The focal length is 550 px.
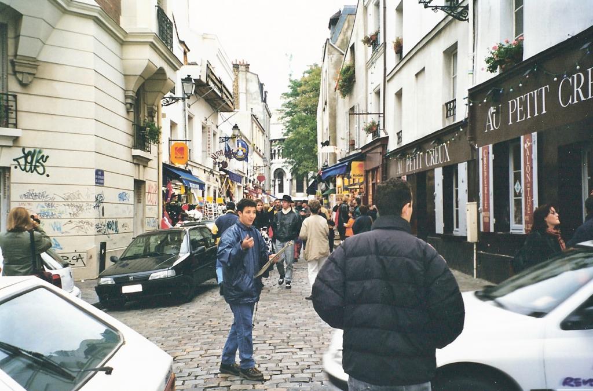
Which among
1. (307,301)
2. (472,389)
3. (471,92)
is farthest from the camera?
(471,92)

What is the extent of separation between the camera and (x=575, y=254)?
449 cm

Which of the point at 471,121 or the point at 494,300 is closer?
the point at 494,300

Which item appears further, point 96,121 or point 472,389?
point 96,121

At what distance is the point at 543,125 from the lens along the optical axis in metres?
9.62

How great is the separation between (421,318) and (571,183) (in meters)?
7.70

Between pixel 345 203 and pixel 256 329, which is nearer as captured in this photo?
pixel 256 329

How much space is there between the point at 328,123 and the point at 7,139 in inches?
962

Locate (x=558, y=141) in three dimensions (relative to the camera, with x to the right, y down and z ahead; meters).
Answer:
(4.39, -0.91, 9.25)

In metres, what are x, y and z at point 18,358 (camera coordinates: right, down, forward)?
(-1.17, 0.68, 2.31)

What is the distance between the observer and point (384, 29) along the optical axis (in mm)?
21234

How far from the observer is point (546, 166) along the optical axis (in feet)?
31.8

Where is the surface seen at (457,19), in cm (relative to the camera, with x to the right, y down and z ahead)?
(397, -433, 1363)

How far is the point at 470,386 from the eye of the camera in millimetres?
3711

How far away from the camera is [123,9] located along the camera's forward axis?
15977 mm

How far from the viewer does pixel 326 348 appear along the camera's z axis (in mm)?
6801

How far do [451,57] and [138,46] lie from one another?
29.2 ft

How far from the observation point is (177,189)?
2348cm

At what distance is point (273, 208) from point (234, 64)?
145 feet

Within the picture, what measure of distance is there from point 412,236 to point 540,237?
3933mm

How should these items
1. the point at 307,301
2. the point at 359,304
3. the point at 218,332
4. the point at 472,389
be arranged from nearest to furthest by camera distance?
the point at 359,304
the point at 472,389
the point at 218,332
the point at 307,301

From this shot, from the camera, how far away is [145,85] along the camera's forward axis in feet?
59.9

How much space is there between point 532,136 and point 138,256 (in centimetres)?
785
